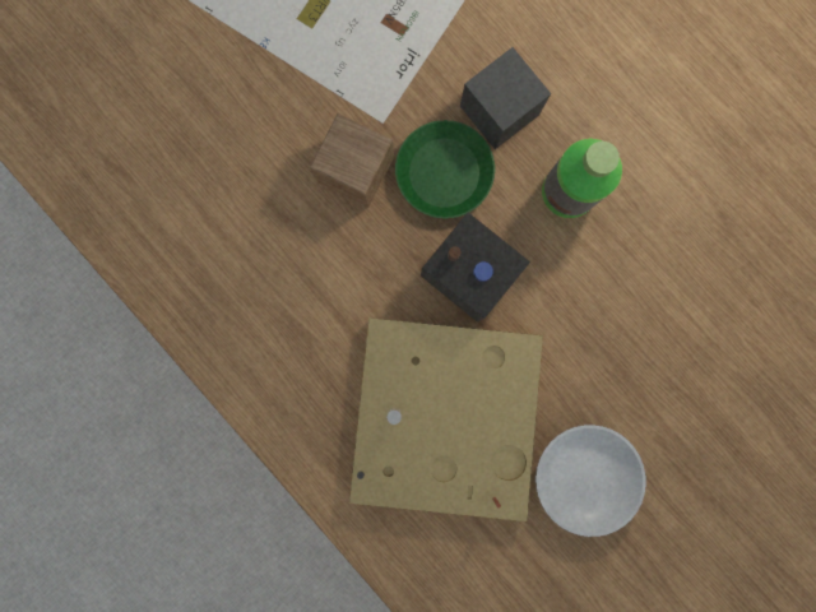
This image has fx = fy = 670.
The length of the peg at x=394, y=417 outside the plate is 3 cm.
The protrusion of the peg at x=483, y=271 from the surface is 1 cm.
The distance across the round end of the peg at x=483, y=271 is 2 cm.
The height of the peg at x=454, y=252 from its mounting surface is 2 cm.
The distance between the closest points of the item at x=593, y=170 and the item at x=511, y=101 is 6 cm.
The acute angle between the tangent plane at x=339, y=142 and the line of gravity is 90 degrees.
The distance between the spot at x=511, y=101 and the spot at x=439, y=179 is 11 cm.
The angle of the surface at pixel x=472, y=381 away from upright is 90 degrees.
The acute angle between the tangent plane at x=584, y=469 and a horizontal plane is 0 degrees.
